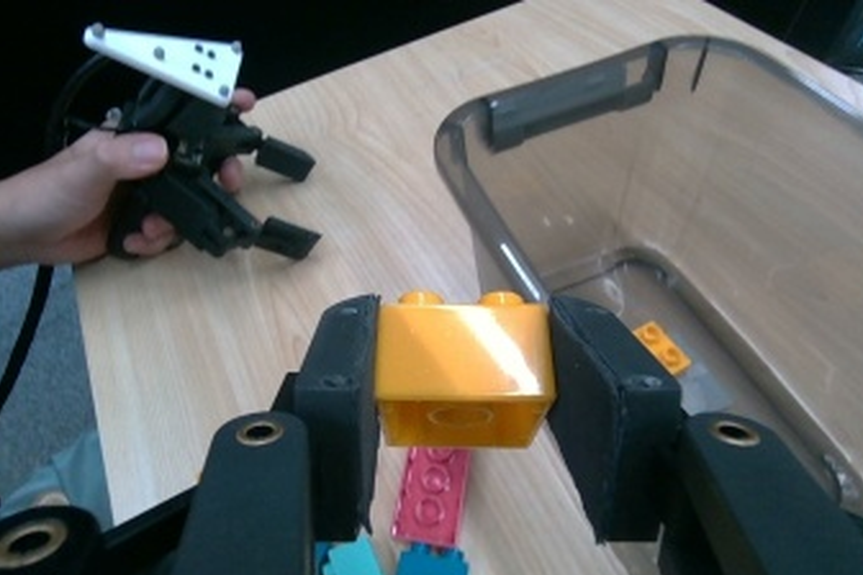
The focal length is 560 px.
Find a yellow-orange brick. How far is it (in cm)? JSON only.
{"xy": [466, 368], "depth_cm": 9.4}
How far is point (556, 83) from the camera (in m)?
0.264
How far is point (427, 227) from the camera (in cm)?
39.1
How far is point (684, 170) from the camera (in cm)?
31.0
